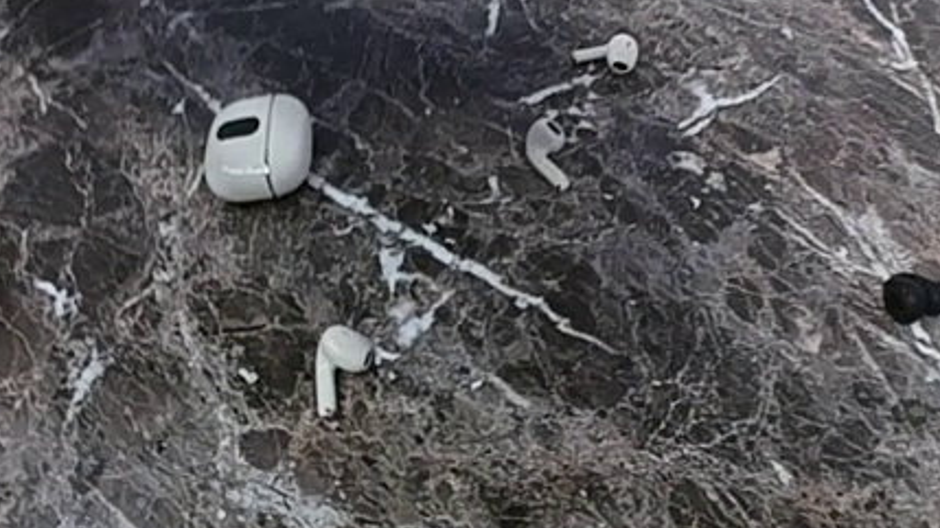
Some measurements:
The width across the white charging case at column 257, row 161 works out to 4.3 cm.
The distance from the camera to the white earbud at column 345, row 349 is 24.8 cm.
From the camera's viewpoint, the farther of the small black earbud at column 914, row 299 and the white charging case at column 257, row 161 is the white charging case.
